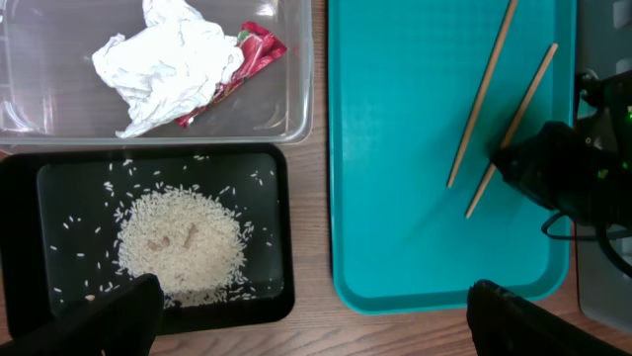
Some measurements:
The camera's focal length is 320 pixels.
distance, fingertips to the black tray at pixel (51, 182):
0.364 m
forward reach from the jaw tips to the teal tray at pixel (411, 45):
0.333 m
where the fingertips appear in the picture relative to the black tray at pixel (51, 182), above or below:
below
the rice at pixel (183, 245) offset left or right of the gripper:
0.147 m to the left
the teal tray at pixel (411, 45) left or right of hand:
right
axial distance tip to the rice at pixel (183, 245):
0.212 m
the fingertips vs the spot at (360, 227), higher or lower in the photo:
lower
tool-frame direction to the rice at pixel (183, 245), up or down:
down
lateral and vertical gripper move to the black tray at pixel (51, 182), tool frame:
0.276 m to the left; 0.077 m down
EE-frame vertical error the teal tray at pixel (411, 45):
0.047 m up
